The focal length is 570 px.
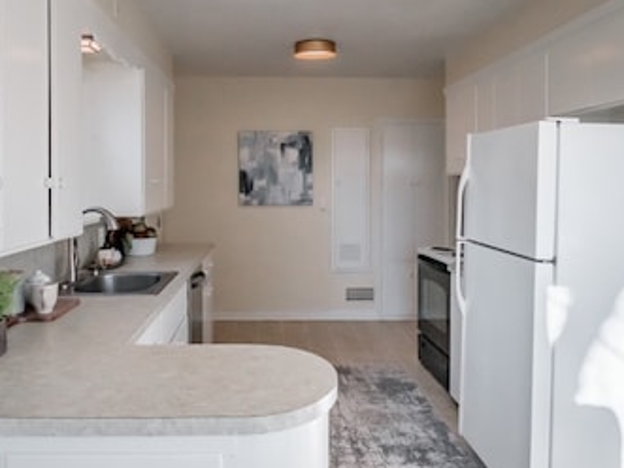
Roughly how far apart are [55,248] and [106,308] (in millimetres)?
658

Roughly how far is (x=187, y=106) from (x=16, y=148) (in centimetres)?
395

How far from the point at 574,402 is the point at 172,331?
1758mm

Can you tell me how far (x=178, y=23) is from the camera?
3.70 metres

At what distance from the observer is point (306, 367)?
5.36ft

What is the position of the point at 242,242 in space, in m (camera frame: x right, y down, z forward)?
(-0.70, 0.07, 5.66)

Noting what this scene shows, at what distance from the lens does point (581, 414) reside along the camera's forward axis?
234 cm

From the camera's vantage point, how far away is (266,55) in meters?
4.64

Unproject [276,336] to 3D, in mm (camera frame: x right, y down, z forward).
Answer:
(-333, 901, 5208)

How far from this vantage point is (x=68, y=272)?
9.41ft

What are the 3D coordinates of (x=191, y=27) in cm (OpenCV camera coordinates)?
(-84, -143, 380)

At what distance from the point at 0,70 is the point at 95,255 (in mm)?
1889

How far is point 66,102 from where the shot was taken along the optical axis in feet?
7.00

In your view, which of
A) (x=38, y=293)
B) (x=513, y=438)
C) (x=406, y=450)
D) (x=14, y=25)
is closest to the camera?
(x=14, y=25)

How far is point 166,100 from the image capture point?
4405mm

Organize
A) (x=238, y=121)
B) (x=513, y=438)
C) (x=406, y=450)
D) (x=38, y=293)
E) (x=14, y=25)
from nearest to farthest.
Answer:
(x=14, y=25) → (x=38, y=293) → (x=513, y=438) → (x=406, y=450) → (x=238, y=121)

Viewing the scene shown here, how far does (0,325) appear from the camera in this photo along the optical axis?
1.68 metres

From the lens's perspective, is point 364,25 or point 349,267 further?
point 349,267

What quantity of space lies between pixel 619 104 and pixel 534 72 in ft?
2.55

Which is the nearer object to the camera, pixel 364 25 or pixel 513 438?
pixel 513 438

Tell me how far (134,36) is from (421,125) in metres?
3.26

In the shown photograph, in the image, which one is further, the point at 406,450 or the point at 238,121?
the point at 238,121

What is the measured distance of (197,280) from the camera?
3668mm
